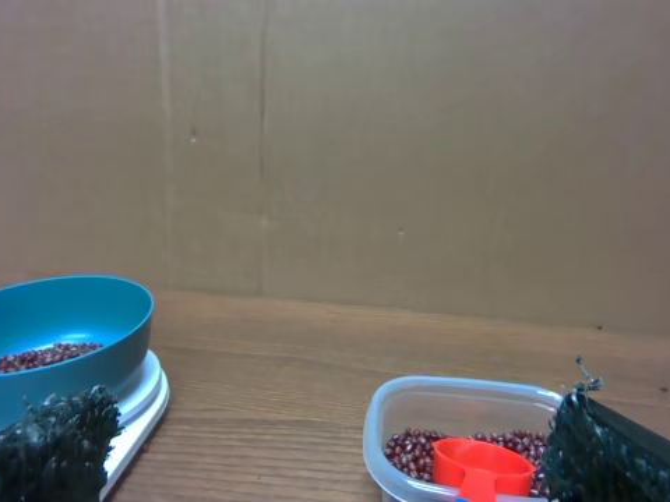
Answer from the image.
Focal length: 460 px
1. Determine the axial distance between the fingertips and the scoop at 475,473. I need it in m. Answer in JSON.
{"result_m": 0.119}
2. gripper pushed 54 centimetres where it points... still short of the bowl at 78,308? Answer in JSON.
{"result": false}
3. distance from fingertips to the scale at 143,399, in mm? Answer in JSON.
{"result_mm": 333}
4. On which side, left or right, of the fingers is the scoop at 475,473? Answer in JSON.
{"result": "right"}
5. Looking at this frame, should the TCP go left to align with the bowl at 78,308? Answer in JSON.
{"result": true}
